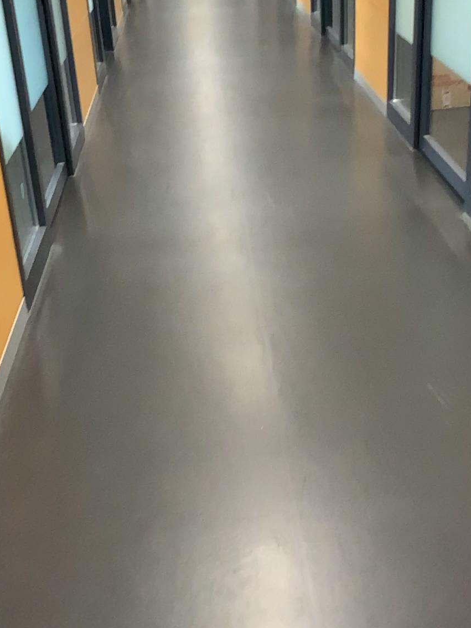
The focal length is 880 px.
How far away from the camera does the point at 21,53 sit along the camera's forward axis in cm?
343

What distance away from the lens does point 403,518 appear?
2.15m

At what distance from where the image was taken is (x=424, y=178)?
13.8ft

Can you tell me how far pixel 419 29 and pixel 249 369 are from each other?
8.32ft

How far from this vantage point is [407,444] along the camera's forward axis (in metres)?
2.41

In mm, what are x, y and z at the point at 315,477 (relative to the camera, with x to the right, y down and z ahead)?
(207, 418, 2310)

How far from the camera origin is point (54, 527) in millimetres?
2200

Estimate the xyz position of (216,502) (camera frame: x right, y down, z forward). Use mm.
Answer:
(-48, 468, 2247)

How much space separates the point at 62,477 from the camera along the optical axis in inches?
93.4

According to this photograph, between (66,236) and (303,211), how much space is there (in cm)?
105

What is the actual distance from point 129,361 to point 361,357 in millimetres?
747

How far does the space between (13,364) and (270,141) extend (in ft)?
7.91

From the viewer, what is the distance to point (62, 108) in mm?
4467

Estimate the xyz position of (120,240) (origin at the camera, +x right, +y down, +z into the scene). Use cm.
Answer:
(-49, -31, 376)

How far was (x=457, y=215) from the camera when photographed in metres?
3.82

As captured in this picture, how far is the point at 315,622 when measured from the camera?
1892 mm
